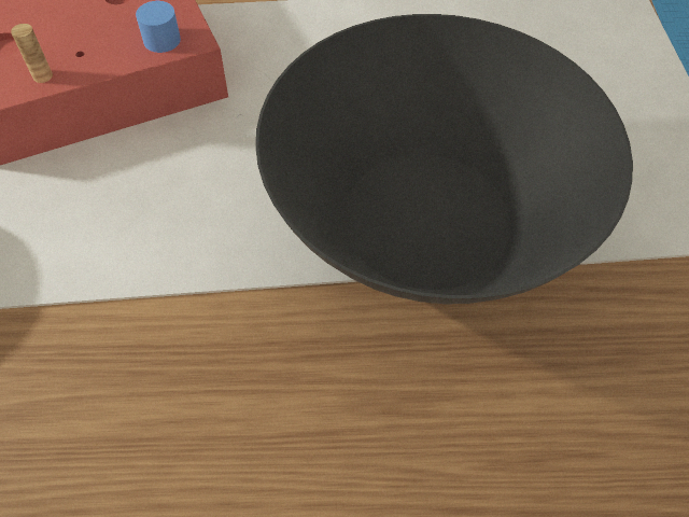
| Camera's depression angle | 57° |
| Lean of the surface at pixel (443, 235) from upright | 90° |
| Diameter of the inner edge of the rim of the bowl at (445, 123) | 7.4 inches |
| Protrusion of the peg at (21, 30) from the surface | 1.3 inches |
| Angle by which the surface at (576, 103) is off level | 64° |
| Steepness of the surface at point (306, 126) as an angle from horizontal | 58° |
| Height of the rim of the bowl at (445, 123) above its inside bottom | 2.8 inches |
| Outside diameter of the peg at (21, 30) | 0.5 inches |
